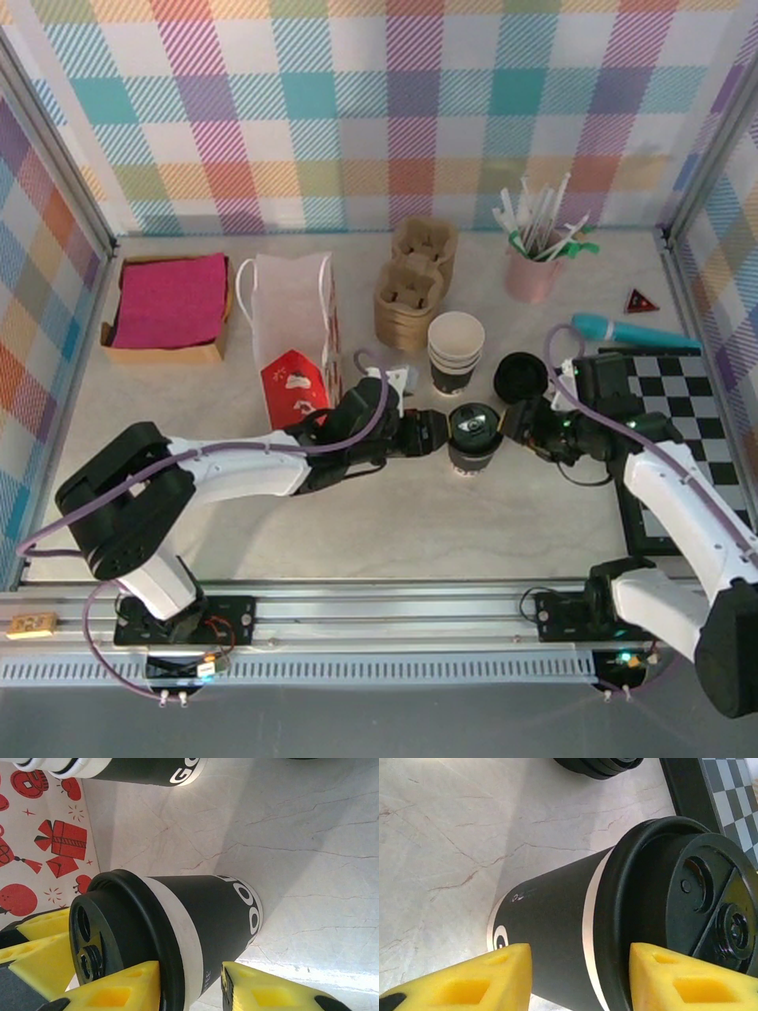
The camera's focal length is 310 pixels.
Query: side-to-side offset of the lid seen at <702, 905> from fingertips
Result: right: 0.042 metres
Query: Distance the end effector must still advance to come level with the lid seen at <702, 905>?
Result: 0.019 metres
